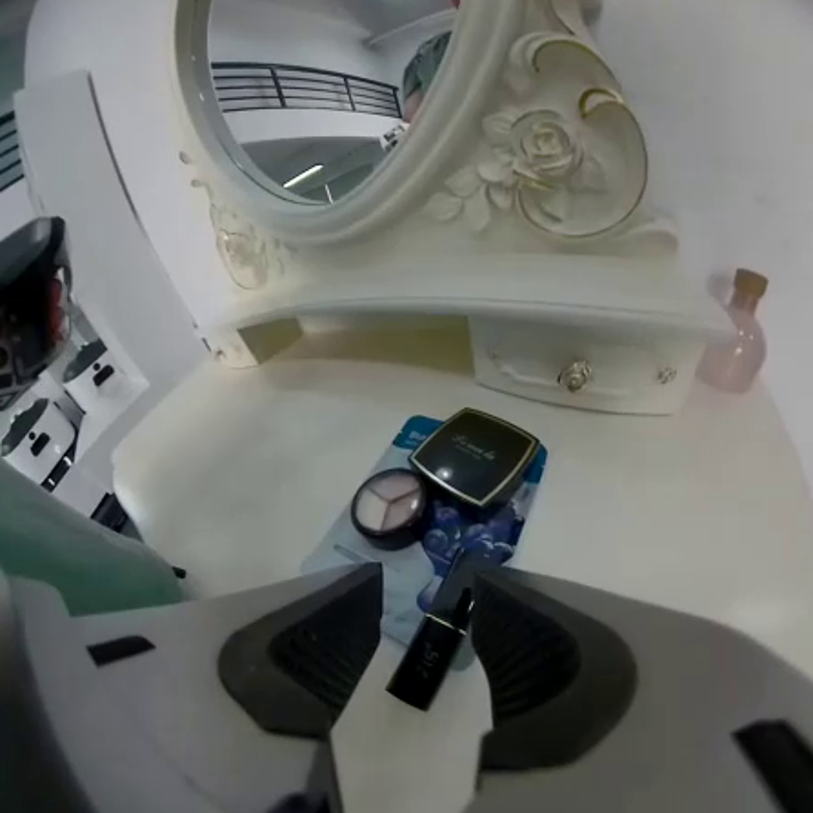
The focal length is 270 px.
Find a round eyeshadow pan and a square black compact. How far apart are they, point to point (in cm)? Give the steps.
Round eyeshadow pan: pixel (386, 506), depth ≈ 16.4 cm
Square black compact: pixel (473, 459), depth ≈ 17.1 cm
Gap across the image ≈ 6.2 cm
Depth gap = 17.1 - 16.4 = 0.7 cm
Distance = √(gap across the image² + depth gap²) = √(6.2² + 0.7²) = 6.2 cm
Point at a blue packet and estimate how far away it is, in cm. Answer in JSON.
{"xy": [501, 524], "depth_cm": 15.4}
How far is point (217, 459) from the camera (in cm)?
27.4
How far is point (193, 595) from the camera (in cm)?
15.8
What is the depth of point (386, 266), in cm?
31.5
